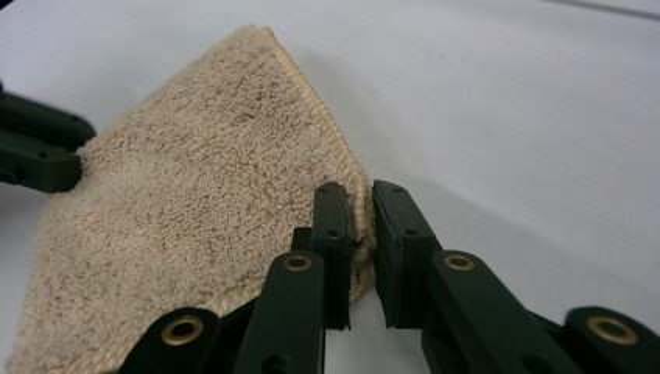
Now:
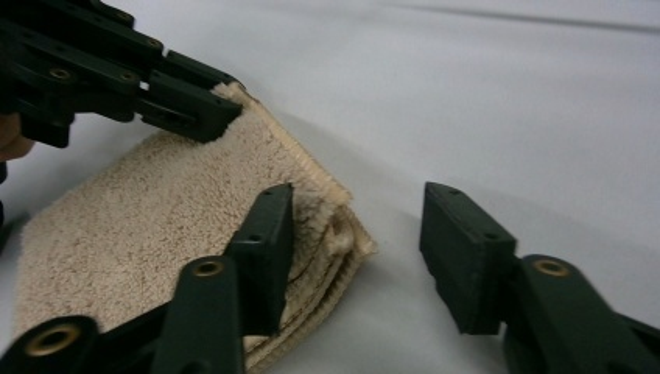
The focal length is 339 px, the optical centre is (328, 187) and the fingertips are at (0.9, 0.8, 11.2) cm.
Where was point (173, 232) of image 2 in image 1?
[198, 200]
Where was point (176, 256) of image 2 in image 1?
[201, 225]
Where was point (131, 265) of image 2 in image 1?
[151, 229]
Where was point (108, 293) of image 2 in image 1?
[127, 255]
